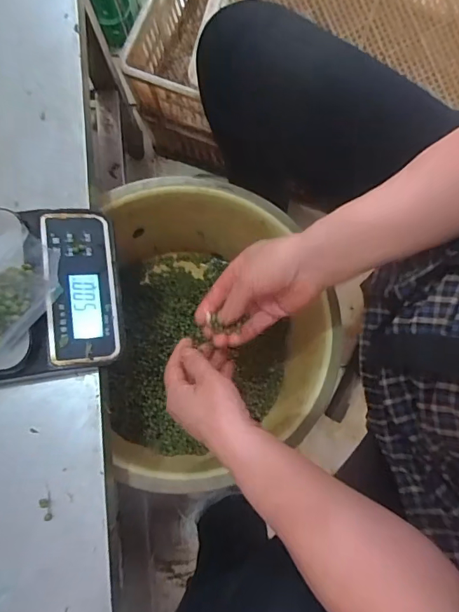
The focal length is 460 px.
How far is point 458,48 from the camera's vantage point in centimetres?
78.9

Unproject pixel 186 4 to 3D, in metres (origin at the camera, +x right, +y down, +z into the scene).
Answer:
(-0.076, -0.573, 0.902)

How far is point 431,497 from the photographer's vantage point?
15.32 inches

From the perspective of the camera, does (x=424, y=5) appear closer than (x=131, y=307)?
No

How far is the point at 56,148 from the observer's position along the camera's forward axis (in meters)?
0.500

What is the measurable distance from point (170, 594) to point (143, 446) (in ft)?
1.309

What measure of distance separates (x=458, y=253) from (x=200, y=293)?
0.373 metres

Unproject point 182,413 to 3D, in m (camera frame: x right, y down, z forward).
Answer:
(-0.041, 0.100, 0.417)

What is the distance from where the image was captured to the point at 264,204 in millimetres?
598

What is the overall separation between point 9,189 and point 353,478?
45.7 centimetres

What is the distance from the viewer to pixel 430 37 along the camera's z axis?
0.799 m

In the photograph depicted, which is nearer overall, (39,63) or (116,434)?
(39,63)

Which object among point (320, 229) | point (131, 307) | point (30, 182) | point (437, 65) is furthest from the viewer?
point (437, 65)

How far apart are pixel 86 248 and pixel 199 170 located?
60.1 cm

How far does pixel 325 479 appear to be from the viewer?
36.2cm

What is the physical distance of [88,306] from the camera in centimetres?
43.5

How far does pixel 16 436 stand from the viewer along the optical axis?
0.436m

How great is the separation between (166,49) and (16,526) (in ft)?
2.707

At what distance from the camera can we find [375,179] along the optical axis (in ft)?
1.755

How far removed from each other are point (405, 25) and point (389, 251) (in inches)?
24.99

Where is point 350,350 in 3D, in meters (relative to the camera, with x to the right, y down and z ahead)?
(0.237, 0.089, 0.860)

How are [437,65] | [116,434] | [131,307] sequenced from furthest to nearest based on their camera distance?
[437,65] → [131,307] → [116,434]

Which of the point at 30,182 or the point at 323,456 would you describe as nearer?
the point at 30,182
